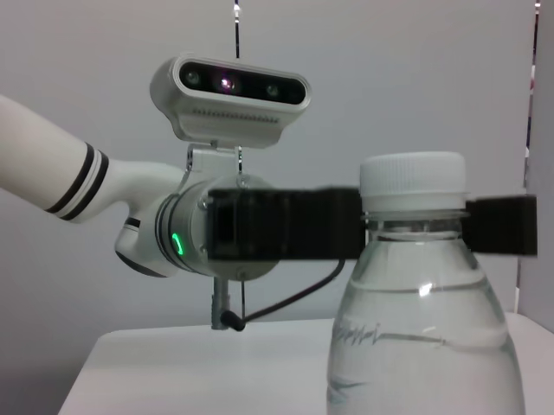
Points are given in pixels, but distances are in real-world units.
The distance from the point at x=16, y=398 to the point at x=155, y=187 is 52 cm.
The camera is separated from the point at x=155, y=187 by 38 cm.
Going straight from the point at x=302, y=52 to the point at x=30, y=401 covers 60 cm.
Looking through the camera, the point at x=30, y=401 is about 73 cm away.
The picture puts the point at x=403, y=41 at a depth of 70 cm.
The range from the camera to the point at x=16, y=398 is 73 cm.
Of the point at x=180, y=367 and the point at x=496, y=261, the one in front from the camera's view is the point at x=180, y=367.
